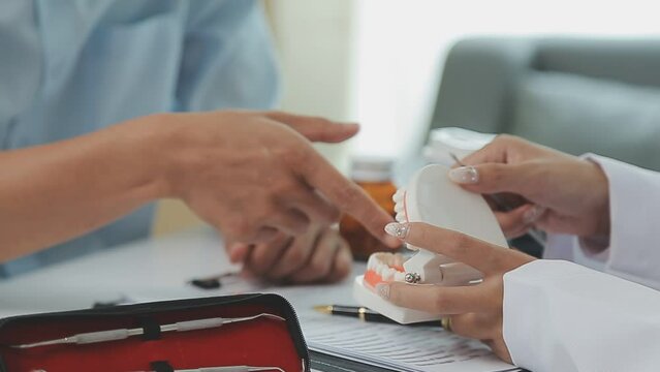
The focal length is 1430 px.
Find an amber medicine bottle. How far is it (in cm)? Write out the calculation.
Position in the image: (380, 193)
Edge pixels: (358, 259), (378, 157)
Apparent size = √((378 - 358)² + (259 - 157)²) = 104 px
Real size ≈ 9.0 cm
Depth = focal length · real size / apparent size = 1430 · 9.0 / 104 = 123.8 cm
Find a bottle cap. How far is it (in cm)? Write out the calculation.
Position in the image: (372, 168)
Edge pixels: (351, 169), (393, 166)
Apparent size = √((393 - 351)² + (169 - 166)²) = 42 px
Real size ≈ 3.6 cm
Depth = focal length · real size / apparent size = 1430 · 3.6 / 42 = 122.6 cm
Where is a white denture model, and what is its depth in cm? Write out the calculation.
Position in the image: (428, 264)
Edge pixels: (380, 311), (463, 189)
Apparent size = √((463 - 380)² + (311 - 189)²) = 148 px
Real size ≈ 9.9 cm
Depth = focal length · real size / apparent size = 1430 · 9.9 / 148 = 95.7 cm
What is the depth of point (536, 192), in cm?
103.5
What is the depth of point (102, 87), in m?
1.393
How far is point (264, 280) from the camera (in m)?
1.195
